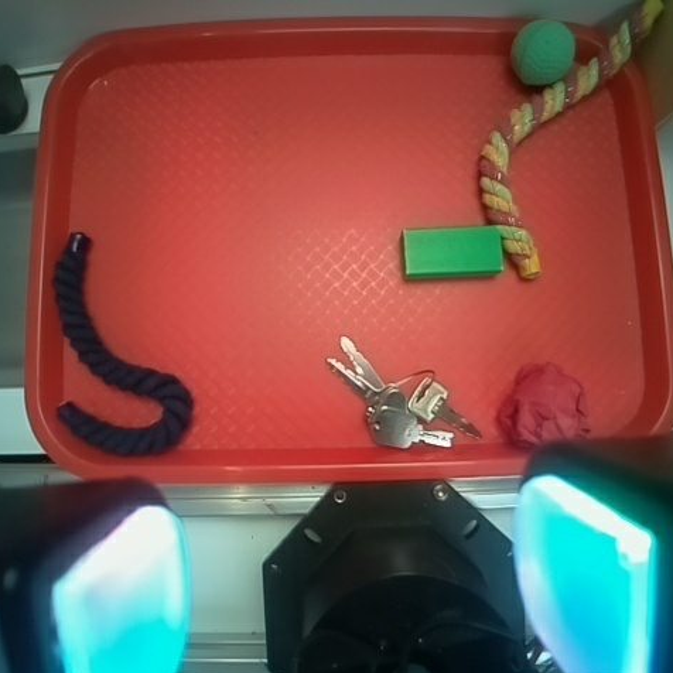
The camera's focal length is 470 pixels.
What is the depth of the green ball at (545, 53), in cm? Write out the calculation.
Actual span ≈ 4.1 cm
Endpoints: (511, 53), (574, 53)
Span in pixels = 574 − 511 = 63 px
Depth = focal length × actual span ÷ span in pixels = 470 × 4.1 ÷ 63 = 30.6 cm
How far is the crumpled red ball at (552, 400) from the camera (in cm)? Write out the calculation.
Actual span ≈ 4.9 cm
Endpoints: (498, 413), (584, 394)
Span in pixels = √((584 − 498)² + (413 − 394)²) = 88 px
Depth = focal length × actual span ÷ span in pixels = 470 × 4.9 ÷ 88 = 26.2 cm
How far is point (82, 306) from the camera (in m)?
0.290
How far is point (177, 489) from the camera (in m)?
0.287
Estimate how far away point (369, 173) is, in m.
0.308
